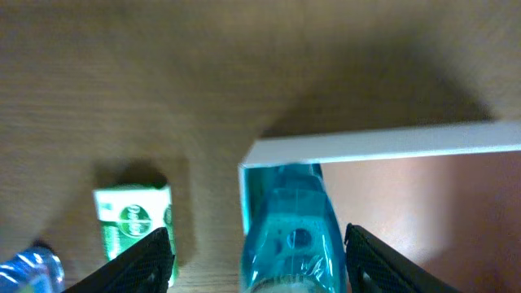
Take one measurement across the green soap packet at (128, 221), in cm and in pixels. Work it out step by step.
Physical size ≈ 5.6 cm
Edges: (101, 224), (172, 217)
Size in pixels = sqrt((172 - 101)^2 + (224 - 217)^2) = 71 px
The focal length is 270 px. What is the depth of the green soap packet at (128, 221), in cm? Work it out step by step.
Distance = focal length * physical size / size in pixels = 270 * 5.6 / 71 = 21.3 cm
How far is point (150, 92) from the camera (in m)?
0.225
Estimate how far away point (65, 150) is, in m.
0.239
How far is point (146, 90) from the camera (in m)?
0.225
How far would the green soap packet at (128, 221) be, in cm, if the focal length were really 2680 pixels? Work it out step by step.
Distance = focal length * physical size / size in pixels = 2680 * 5.6 / 71 = 211.4 cm
